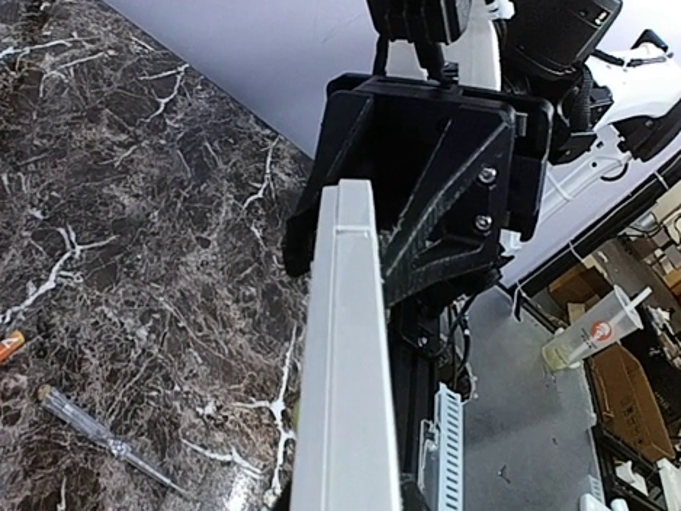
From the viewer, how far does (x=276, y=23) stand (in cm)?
68.9

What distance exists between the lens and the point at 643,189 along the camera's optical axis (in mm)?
731

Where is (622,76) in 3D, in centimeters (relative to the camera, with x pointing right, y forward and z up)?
(23.1, 34.4, 14.4)

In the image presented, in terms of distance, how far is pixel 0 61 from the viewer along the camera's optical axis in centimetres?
42.0

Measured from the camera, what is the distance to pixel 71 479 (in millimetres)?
268

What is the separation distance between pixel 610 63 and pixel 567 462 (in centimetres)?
59.5

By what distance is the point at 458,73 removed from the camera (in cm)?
23.7

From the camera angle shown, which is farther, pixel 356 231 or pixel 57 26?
pixel 57 26

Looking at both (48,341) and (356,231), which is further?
(48,341)

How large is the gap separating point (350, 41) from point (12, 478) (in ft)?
2.220

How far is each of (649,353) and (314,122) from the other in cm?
305.9

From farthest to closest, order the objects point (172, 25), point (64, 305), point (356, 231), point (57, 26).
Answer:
1. point (172, 25)
2. point (57, 26)
3. point (64, 305)
4. point (356, 231)

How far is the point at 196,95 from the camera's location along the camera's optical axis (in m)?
0.634

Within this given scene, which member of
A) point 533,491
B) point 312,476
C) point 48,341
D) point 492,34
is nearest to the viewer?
point 312,476

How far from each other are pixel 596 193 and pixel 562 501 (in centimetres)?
49.8

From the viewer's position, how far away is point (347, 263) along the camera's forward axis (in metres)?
0.113

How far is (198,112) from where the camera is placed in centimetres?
61.1

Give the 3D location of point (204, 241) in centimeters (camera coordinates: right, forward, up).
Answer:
(-13.5, 48.2, 1.3)

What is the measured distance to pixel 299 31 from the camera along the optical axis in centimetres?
69.2

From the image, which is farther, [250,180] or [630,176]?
[630,176]

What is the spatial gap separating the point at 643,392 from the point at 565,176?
2.013m

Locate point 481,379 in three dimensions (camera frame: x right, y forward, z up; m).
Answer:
(0.194, 0.656, -0.172)

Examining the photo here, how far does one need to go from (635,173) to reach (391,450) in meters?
0.843
